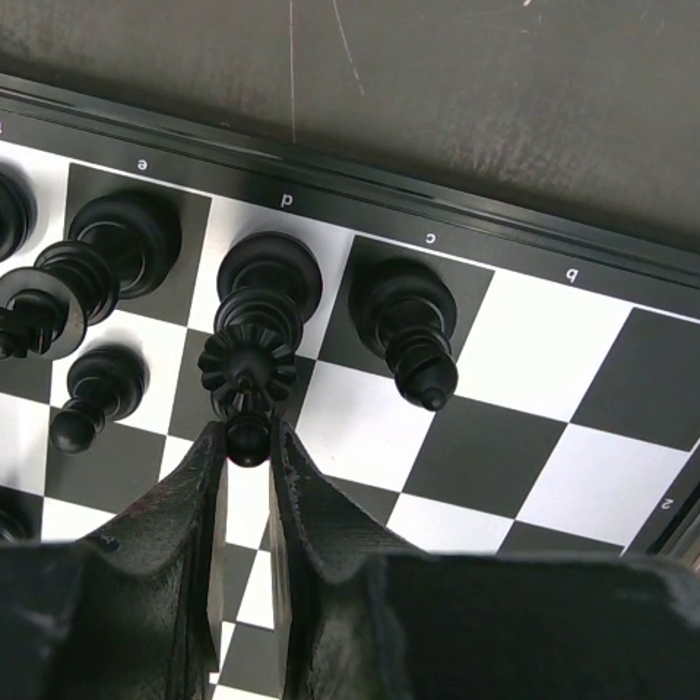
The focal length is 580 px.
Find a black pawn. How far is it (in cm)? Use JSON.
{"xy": [108, 376], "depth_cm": 15.1}
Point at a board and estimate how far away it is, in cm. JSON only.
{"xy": [585, 430], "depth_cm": 15.5}
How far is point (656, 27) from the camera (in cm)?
13.2
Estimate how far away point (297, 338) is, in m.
0.108
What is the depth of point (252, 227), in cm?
14.0
